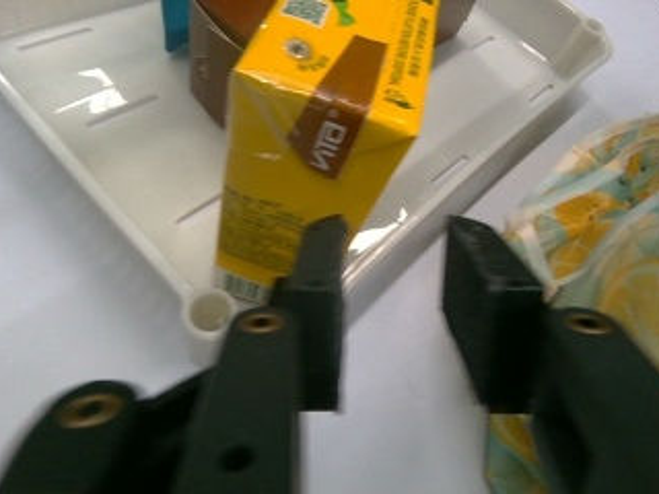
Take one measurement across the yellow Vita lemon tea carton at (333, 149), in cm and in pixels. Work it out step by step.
True size ≈ 3.9 cm
Opposite edges: (232, 140), (402, 156)
Size in the image = √((402 - 232)² + (156 - 140)²) = 171 px
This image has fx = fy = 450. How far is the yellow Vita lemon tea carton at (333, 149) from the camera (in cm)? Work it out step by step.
Depth = focal length × true size / size in the image = 450 × 3.9 / 171 = 10.3 cm
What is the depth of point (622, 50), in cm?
37.1
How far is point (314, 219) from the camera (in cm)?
11.3
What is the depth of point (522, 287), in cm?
7.7
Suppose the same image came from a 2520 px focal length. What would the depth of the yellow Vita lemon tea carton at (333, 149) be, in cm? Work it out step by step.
Depth = focal length × true size / size in the image = 2520 × 3.9 / 171 = 57.5 cm
